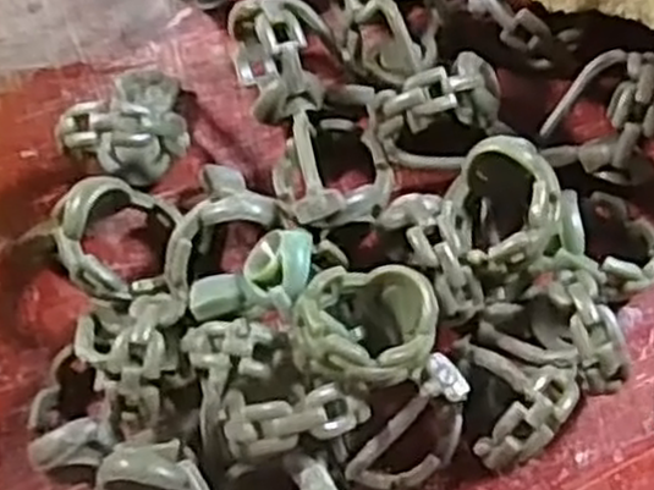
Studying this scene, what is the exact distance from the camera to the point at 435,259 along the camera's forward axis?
6.61 inches

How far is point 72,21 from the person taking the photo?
0.733 ft

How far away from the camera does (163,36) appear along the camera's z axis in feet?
0.722

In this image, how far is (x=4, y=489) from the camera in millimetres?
194

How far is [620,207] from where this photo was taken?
184 mm

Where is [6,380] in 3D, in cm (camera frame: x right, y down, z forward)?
(-6.3, 2.7, 20.0)

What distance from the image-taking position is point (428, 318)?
16.7 centimetres

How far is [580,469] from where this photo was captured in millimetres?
176

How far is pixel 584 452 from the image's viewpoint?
177 millimetres

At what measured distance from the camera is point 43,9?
22.6 cm
